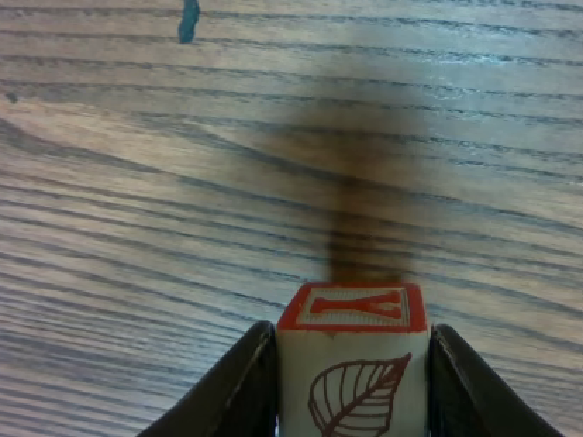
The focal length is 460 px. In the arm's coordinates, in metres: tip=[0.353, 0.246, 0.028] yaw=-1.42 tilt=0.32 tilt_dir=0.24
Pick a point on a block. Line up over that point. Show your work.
Block: at (351, 324)
Going straight down, the gripper lands at: (351, 349)
Error right in the picture ≈ 0.000 m
Error up in the picture ≈ 0.007 m
Picture right, in the arm's axes = (cos(yaw), sin(yaw)) = (cos(-1.42), sin(-1.42)) = (0.150, -0.989)
Picture up, in the arm's axes = (-sin(yaw), cos(yaw)) = (0.989, 0.150)
Move = error right × picture right + error up × picture up = 0.000 × (0.150, -0.989) + 0.007 × (0.989, 0.150) = (0.007, 0.001) m
Target = tip + move = (0.353, 0.246) + (0.007, 0.001) = (0.360, 0.247) m
Length of the move = √(0.007² + 0.001²) = 0.007 m
Already lined up (within 0.02 m)? 0.007 < 0.02, so yes
